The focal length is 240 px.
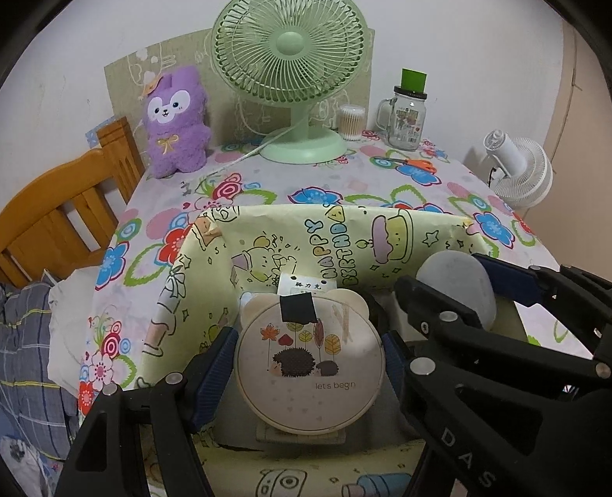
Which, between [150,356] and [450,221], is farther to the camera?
[450,221]

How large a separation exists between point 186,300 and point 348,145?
451 millimetres

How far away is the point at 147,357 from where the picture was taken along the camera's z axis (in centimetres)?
8.0

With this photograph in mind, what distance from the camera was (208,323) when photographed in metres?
0.136

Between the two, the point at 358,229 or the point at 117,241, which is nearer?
the point at 358,229

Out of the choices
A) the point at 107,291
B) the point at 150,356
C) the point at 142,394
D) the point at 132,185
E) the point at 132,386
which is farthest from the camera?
the point at 132,185

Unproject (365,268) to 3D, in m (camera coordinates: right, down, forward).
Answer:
(0.045, 0.015, 0.174)

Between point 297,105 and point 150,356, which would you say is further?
point 297,105

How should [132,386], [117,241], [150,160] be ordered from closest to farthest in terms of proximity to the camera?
[132,386]
[117,241]
[150,160]

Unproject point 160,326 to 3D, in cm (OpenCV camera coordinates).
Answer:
(-6.8, 3.5, 9.3)

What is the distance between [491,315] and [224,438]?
18.5cm

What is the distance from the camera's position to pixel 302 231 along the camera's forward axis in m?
0.154

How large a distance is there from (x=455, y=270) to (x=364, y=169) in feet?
1.034

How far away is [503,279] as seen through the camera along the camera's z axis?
98 millimetres

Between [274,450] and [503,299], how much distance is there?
0.176 m

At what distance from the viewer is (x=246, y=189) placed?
33.9cm

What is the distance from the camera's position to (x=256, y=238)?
160 millimetres

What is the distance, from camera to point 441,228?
0.489 ft

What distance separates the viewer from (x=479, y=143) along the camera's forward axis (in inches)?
25.44

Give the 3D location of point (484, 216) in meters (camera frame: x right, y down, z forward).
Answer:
(0.292, -0.060, 0.311)

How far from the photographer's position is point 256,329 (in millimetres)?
112

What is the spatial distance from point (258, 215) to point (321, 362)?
0.094 metres

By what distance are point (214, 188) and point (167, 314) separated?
0.291 metres
